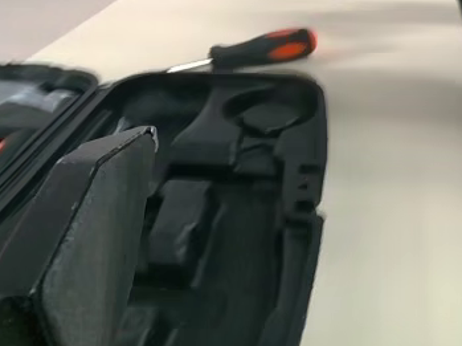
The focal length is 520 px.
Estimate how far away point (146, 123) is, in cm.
31.1
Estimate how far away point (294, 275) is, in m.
0.194
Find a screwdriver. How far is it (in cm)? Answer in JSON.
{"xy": [290, 44], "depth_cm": 41.0}
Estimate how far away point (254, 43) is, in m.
0.412
